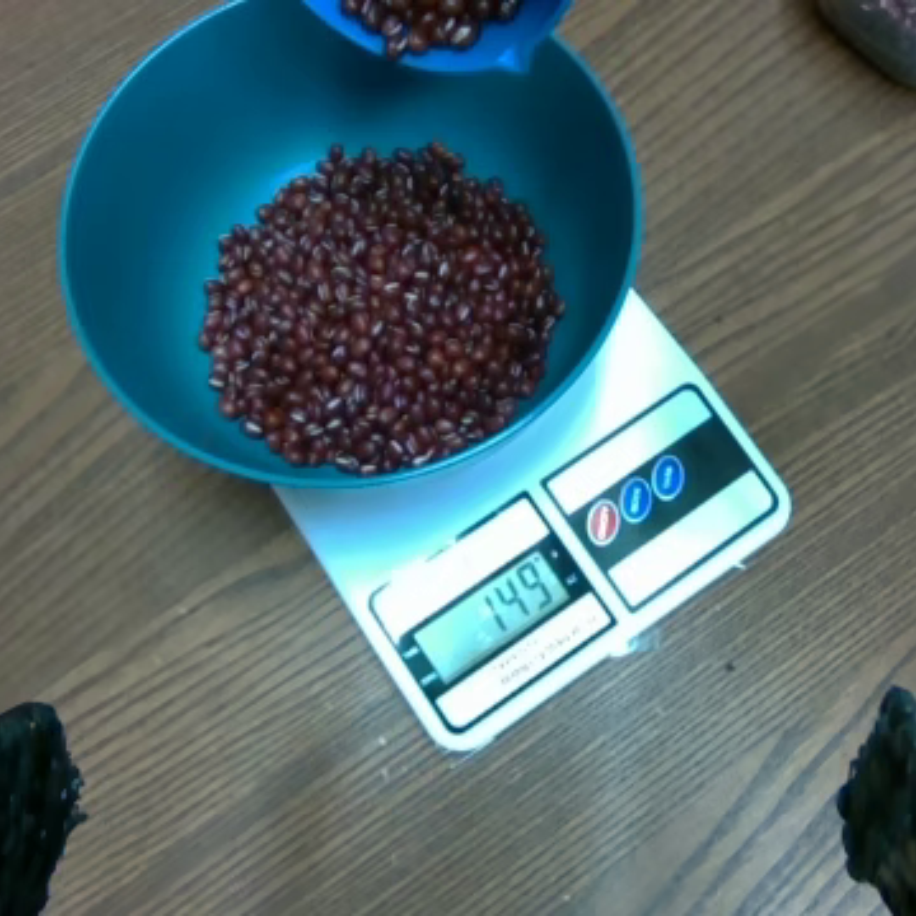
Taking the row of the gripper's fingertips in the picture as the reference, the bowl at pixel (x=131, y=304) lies above it.
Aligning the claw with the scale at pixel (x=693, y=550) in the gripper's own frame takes 0.08 metres to the right and 0.09 metres down.
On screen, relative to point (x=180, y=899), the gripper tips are higher.
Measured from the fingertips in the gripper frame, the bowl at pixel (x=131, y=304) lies 0.11 metres to the left, 0.00 metres up and 0.19 metres forward.
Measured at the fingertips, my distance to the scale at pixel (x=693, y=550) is 0.21 metres.
